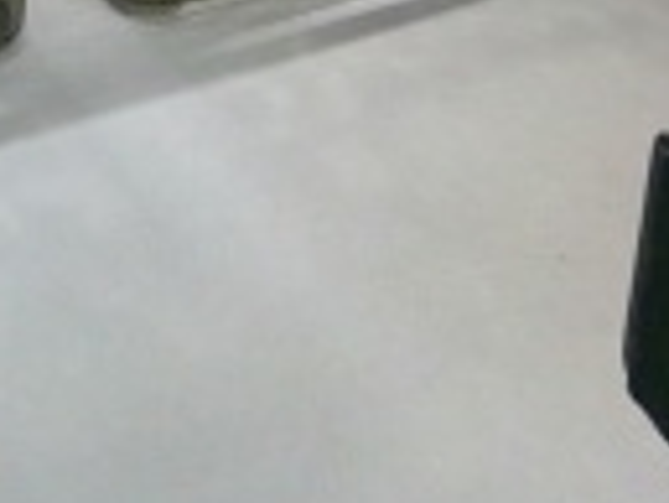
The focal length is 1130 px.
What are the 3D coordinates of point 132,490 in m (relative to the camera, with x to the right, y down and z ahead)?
(-0.031, 0.036, 0.172)

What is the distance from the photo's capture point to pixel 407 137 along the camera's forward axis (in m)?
0.250

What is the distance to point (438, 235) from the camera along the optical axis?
0.231 meters

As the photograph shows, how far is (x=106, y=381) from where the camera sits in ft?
0.601

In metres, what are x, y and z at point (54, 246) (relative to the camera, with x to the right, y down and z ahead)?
(-0.051, -0.001, 0.200)

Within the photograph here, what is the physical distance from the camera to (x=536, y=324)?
0.222 meters

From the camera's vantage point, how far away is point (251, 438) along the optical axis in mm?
185

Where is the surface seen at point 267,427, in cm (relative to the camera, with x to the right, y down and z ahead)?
(-1.2, 2.8, 18.7)

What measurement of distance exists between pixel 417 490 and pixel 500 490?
0.046 ft

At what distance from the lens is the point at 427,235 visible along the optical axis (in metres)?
0.230

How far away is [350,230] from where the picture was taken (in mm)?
225

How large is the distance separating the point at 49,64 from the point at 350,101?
0.067 m

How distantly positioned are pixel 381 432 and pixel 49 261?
6.4 centimetres

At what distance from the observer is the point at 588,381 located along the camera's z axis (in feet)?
0.707

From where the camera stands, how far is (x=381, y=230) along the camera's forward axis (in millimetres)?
228
